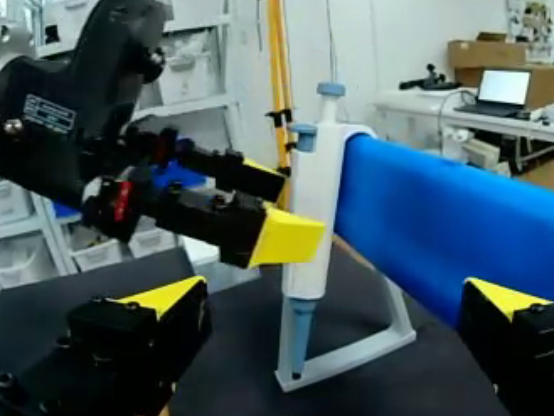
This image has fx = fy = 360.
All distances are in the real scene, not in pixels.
As the crow flies, the point at [152, 59] to the point at [548, 42] is 5.2 meters.
Of the point at [403, 9] and the pipette at pixel [308, 204], the camera is farther from the point at [403, 9].
From where the picture was taken, the point at [194, 0] is about 1.5 meters away.
The camera sees the point at [548, 42] at a depth of 3.3 meters.
From the viewpoint of this photo, the point at [320, 24] is 2.3 meters away.
The point at [423, 0] sits 2.5 meters from the camera.
Between the point at [463, 218] and the point at [152, 59], the one closer to the camera is the point at [463, 218].
